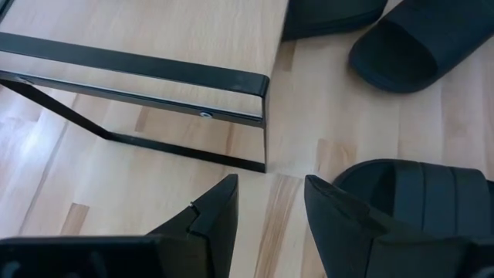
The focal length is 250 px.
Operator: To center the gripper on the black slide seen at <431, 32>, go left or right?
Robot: right
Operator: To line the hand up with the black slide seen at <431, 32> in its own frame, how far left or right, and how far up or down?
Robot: 18.3cm right, 7.5cm up
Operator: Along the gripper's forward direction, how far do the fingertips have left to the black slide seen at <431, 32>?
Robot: approximately 19.2cm
